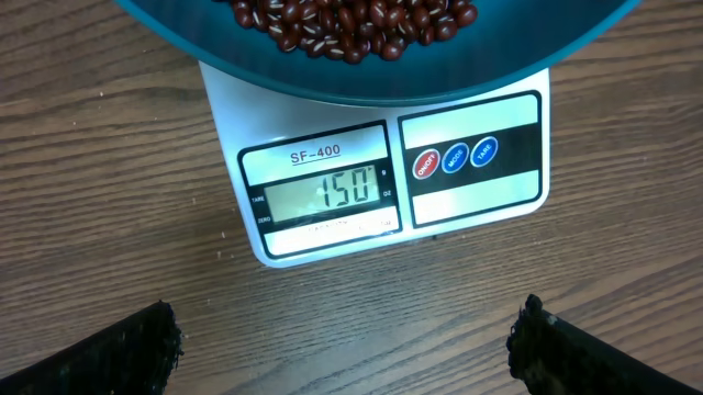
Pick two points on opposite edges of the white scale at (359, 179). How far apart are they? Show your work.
Real size ≈ 15.7 cm
Edge pixels: (226, 165), (549, 170)
Size in pixels = √((549 − 226)² + (170 − 165)²) = 323 px
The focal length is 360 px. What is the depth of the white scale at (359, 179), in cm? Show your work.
Distance = focal length × real size / size in pixels = 360 × 15.7 / 323 = 17.5 cm
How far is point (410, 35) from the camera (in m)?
0.132
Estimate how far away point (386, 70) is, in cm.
12.6
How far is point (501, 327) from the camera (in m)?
0.214
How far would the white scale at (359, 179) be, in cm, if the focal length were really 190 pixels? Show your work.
Distance = focal length × real size / size in pixels = 190 × 15.7 / 323 = 9.2 cm
